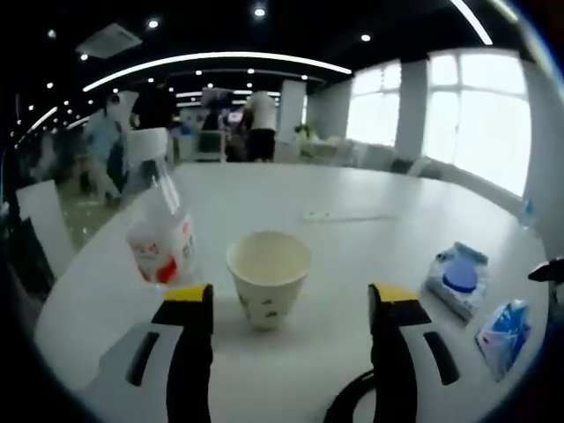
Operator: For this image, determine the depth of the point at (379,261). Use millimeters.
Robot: About 270 millimetres.
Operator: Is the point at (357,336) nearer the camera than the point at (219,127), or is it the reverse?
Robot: The point at (357,336).
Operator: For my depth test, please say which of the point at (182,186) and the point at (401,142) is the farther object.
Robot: The point at (401,142).
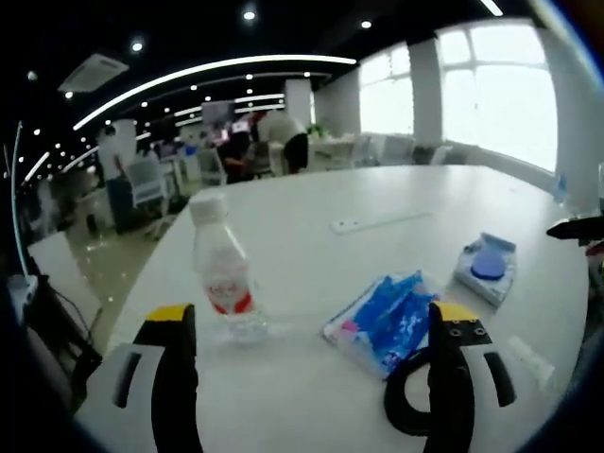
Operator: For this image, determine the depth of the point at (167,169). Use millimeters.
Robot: About 2653 millimetres.
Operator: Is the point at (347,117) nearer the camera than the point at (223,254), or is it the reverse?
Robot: The point at (223,254).
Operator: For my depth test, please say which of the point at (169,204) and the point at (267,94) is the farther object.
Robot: The point at (267,94).
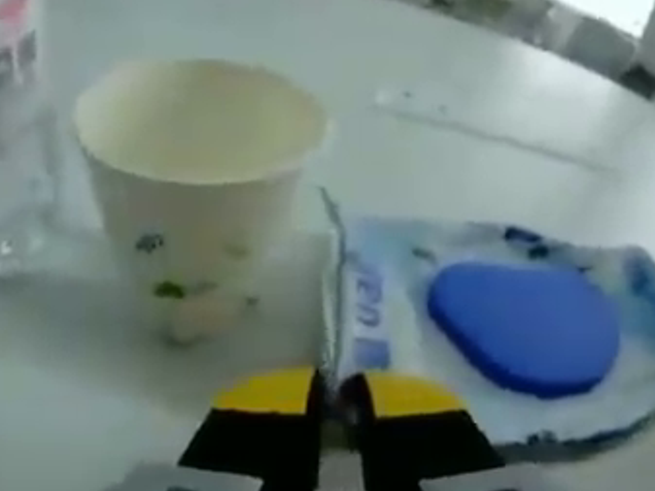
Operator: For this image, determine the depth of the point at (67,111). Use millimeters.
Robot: About 224 millimetres.
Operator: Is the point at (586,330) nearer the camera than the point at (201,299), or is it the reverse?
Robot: The point at (201,299).
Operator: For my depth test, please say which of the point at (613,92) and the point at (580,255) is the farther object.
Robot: The point at (613,92).
